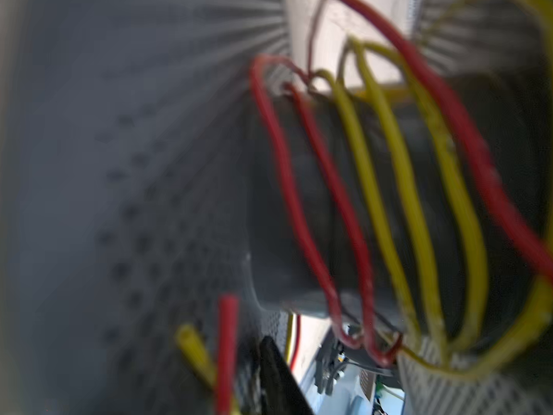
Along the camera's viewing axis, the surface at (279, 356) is 8 cm out.
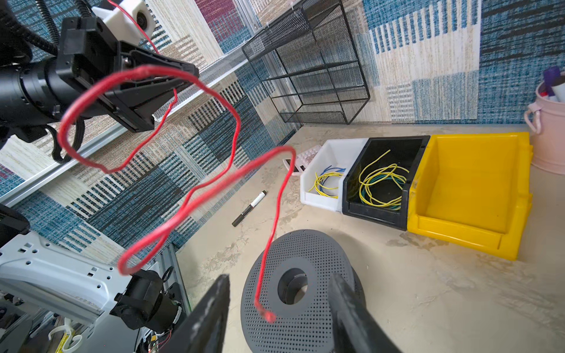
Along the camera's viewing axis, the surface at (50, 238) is 57 cm out.
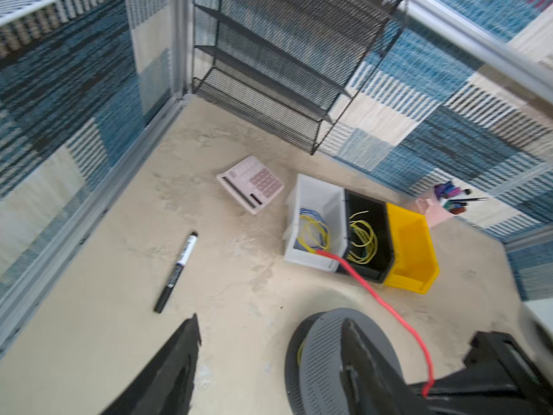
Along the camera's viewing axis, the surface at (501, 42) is 42 cm out.
